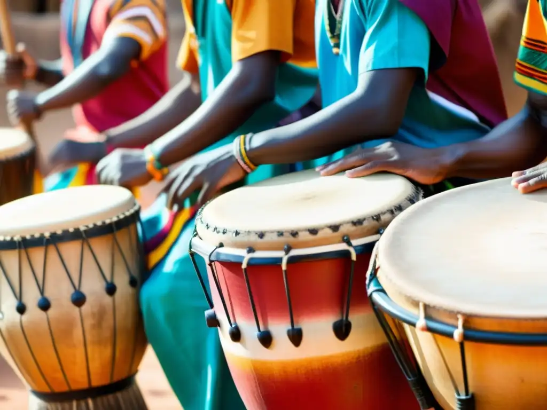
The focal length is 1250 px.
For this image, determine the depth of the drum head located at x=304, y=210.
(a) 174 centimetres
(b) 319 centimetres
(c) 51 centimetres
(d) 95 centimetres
a
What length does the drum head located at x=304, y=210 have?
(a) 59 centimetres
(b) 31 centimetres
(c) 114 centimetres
b
